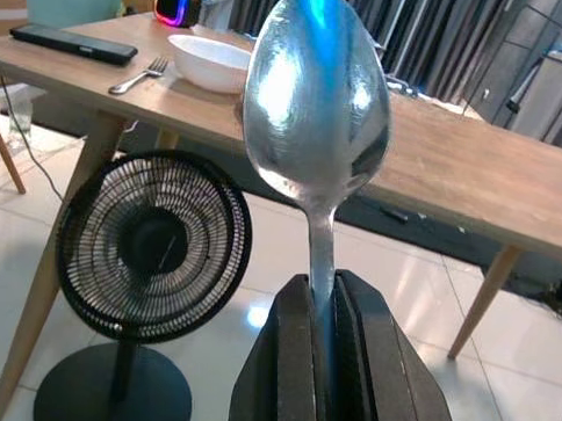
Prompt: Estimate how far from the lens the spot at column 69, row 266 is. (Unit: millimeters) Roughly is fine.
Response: 671 mm

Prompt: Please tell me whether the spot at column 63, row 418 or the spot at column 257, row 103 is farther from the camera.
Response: The spot at column 63, row 418

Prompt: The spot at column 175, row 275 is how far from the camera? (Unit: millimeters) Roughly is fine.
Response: 702 mm

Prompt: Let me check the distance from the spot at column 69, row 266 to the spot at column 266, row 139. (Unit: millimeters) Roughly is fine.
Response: 633 mm

